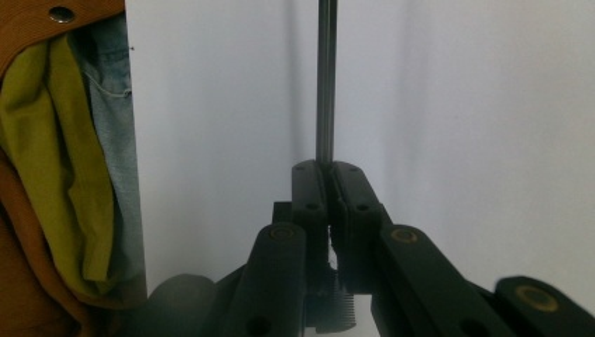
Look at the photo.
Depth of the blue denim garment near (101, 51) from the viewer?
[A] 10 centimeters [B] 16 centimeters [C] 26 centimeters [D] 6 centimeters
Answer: C
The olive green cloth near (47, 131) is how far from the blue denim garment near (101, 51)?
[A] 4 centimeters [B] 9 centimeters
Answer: B
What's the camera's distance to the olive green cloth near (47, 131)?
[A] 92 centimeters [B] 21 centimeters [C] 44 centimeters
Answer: B
